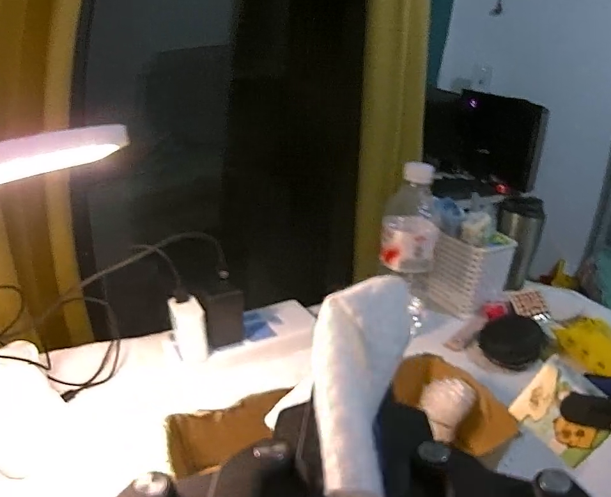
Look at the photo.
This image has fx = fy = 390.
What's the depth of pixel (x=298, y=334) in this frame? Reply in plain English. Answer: I'd say 45.6cm.
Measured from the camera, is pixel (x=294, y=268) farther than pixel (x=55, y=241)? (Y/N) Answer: Y.
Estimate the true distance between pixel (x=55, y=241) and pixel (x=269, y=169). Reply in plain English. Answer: 63.8cm or so.
